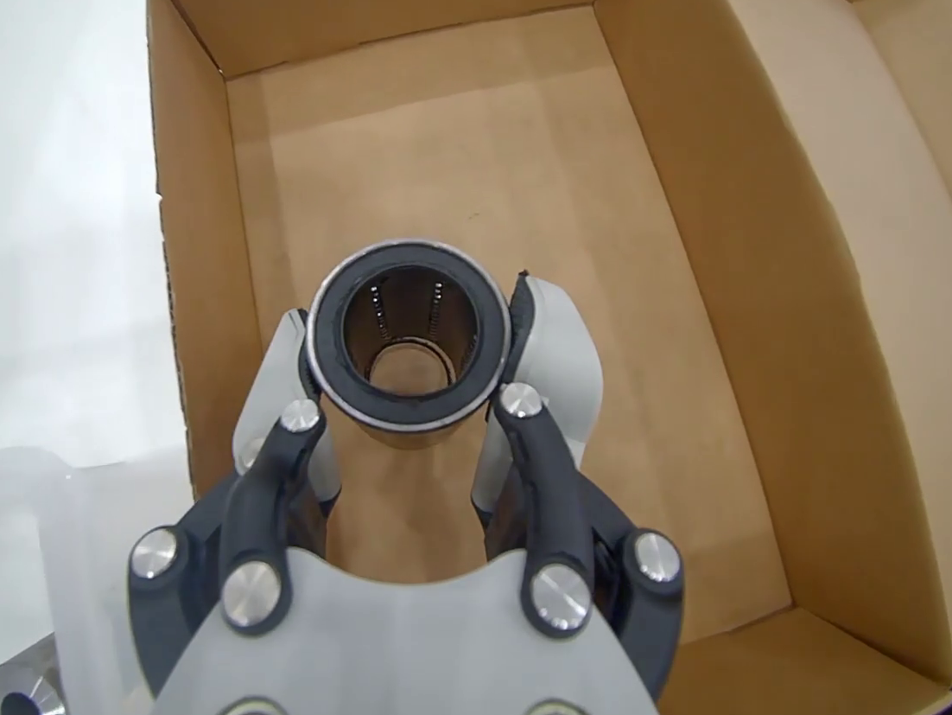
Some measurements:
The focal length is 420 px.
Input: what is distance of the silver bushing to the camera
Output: 4.6 inches
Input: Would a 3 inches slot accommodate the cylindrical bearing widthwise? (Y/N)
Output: Y
